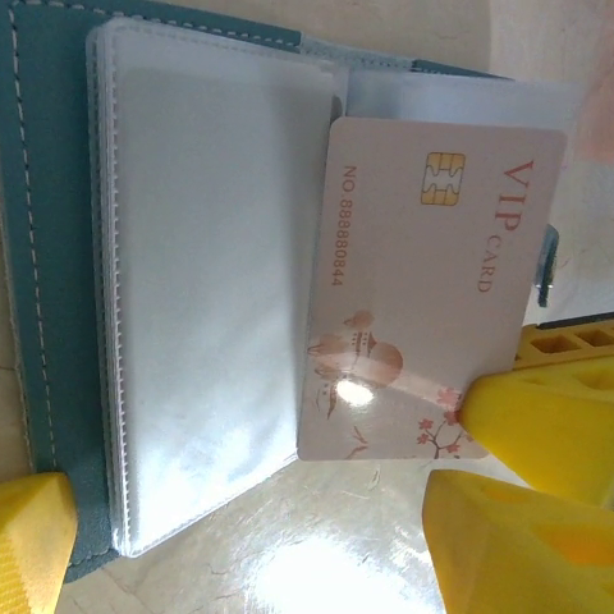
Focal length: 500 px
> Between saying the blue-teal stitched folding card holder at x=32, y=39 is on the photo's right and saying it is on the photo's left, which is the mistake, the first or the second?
the first
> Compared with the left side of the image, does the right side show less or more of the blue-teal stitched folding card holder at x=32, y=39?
less
